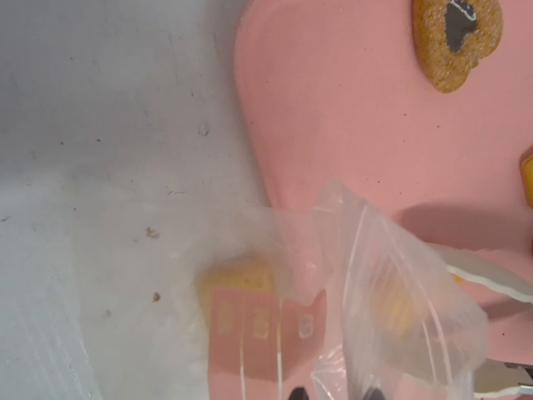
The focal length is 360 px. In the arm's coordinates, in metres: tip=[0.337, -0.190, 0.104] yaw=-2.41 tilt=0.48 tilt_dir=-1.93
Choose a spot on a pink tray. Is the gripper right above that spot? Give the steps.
Pink tray: at (345, 112)
Going straight down, the gripper lands at: (246, 270)
Gap right in the picture ~ 0.050 m
Gap up in the picture ~ 0.064 m
Picture right, in the arm's axes = (cos(yaw), sin(yaw)) = (cos(-2.41), sin(-2.41)) = (-0.744, -0.668)
Picture up, in the arm's axes = (-sin(yaw), cos(yaw)) = (0.668, -0.744)
Move = gap right * picture right + gap up * picture up = 0.050 * (-0.744, -0.668) + 0.064 * (0.668, -0.744) = (0.006, -0.081) m
Target = tip + move = (0.337, -0.190) + (0.006, -0.081) = (0.343, -0.271) m
Length of the move = sqrt(0.006**2 + (-0.081)**2) = 0.081 m
Lined up (within 0.02 m)? 0.081 >= 0.02, so no
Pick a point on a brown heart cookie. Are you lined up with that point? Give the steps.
Brown heart cookie: at (456, 7)
Going straight down, the gripper lands at: (246, 270)
Gap right in the picture ~ 0.102 m
Gap up in the picture ~ 0.107 m
Picture right, in the arm's axes = (cos(yaw), sin(yaw)) = (cos(-2.41), sin(-2.41)) = (-0.744, -0.668)
Picture up, in the arm's axes = (-sin(yaw), cos(yaw)) = (0.668, -0.744)
Move = gap right * picture right + gap up * picture up = 0.102 * (-0.744, -0.668) + 0.107 * (0.668, -0.744) = (-0.004, -0.148) m
Target = tip + move = (0.337, -0.190) + (-0.004, -0.148) = (0.333, -0.338) m
Length of the move = sqrt((-0.004)**2 + (-0.148)**2) = 0.148 m
Lined up (within 0.02 m)? 0.148 >= 0.02, so no
